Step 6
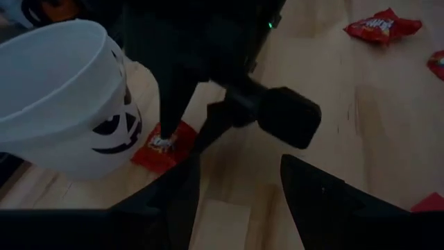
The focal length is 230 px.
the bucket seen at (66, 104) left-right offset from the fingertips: Left 12.8 centimeters
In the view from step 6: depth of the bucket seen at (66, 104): 16.7 centimeters
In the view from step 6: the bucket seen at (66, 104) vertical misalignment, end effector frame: Up 1.4 centimeters
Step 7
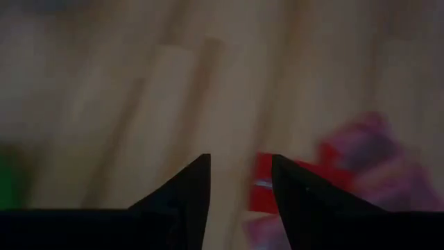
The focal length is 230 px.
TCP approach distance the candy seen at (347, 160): 13.4 centimeters
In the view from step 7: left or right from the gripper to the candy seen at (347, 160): Right
